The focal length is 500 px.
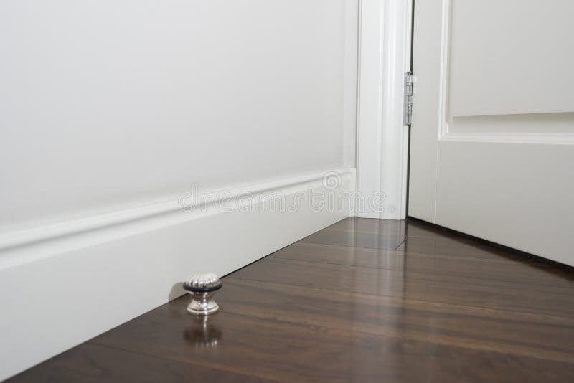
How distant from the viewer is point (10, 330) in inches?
19.7

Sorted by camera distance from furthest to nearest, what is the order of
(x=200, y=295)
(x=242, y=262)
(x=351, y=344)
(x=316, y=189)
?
(x=316, y=189) > (x=242, y=262) > (x=200, y=295) > (x=351, y=344)

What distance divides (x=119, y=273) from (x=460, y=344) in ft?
1.37

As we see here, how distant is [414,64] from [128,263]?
3.51ft

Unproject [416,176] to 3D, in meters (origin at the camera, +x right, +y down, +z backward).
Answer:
(0.37, -0.04, -1.44)

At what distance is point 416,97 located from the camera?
4.70 feet

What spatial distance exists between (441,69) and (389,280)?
0.70 metres

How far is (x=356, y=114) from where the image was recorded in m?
1.47

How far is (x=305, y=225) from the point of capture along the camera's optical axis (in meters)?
1.19

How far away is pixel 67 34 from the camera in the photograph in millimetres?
562

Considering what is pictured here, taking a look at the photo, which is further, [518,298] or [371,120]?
[371,120]

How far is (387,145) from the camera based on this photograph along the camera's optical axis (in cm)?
145

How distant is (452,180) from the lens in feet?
4.21

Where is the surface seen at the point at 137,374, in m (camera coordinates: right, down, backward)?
(-0.15, 0.18, -0.50)

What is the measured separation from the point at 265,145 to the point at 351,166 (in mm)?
531

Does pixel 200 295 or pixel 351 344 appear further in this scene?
pixel 200 295

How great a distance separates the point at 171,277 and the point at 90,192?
0.18 meters

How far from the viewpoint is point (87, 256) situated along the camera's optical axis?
23.0 inches

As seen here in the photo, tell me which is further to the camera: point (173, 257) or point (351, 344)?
point (173, 257)

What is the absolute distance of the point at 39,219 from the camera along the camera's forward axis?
1.78 ft

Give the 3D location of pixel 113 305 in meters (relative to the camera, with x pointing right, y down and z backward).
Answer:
(-0.21, 0.14, -0.62)

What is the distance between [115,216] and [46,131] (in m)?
0.13

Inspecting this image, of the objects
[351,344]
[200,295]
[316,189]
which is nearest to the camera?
[351,344]
